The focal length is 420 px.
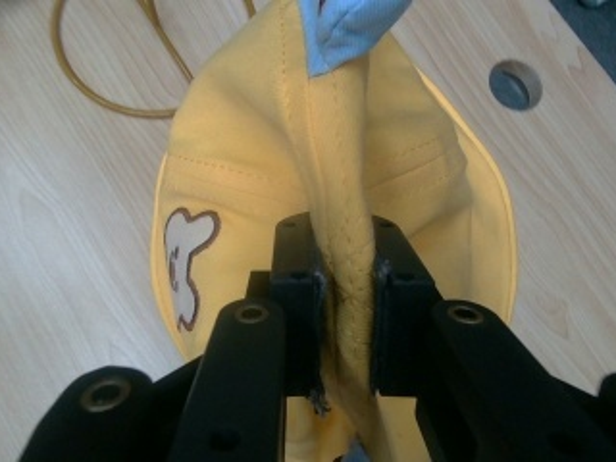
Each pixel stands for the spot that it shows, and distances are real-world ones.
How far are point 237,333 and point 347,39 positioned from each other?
6.0 centimetres

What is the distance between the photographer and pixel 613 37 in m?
1.194

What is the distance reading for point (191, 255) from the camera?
147 millimetres

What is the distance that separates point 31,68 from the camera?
0.310m

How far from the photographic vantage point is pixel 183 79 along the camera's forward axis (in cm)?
32.6

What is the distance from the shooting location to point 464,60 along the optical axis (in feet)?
1.212

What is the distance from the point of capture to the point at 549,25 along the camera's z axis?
1.284 ft

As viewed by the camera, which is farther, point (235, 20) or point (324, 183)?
point (235, 20)

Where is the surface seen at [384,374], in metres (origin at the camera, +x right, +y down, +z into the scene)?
(0.015, 0.028, 0.082)

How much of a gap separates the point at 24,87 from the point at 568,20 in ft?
4.495

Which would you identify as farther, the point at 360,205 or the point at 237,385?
the point at 360,205

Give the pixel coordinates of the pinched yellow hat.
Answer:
(289, 153)

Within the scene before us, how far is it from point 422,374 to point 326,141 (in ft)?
0.163

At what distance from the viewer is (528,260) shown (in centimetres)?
34.1

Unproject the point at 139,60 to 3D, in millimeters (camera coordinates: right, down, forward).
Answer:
(-133, -135, 324)

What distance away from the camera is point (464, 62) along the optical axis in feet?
1.211

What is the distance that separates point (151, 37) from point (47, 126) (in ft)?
0.349

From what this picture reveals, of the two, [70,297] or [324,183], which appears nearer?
[324,183]
